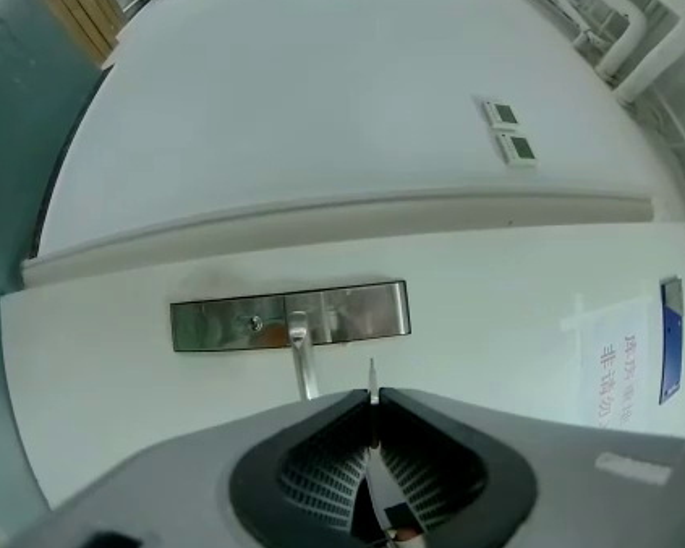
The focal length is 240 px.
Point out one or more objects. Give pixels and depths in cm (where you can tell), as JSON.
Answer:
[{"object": "lock plate", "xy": [292, 316], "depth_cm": 29.5}, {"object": "thin silver key", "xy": [371, 386]}]

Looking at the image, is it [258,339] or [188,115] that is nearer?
[258,339]

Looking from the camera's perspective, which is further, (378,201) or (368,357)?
(378,201)

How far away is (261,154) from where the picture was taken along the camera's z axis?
1.582 feet

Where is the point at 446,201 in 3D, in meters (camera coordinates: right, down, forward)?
(0.199, -0.141, 0.437)

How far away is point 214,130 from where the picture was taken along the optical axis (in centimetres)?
50.9

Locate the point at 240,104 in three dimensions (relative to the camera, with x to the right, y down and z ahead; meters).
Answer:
(-0.263, -0.425, 0.527)

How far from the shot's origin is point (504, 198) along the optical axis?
17.07 inches

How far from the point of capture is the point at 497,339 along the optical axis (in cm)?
28.6

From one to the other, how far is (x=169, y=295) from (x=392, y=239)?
0.327 meters

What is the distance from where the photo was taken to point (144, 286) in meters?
0.324

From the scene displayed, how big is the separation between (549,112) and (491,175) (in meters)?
0.381

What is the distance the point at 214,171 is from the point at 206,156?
0.056 meters

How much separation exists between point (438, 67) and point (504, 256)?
0.610 m

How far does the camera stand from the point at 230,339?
30.1 cm

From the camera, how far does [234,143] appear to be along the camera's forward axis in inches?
19.49

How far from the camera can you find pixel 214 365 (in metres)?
0.302

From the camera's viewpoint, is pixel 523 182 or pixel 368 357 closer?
pixel 368 357
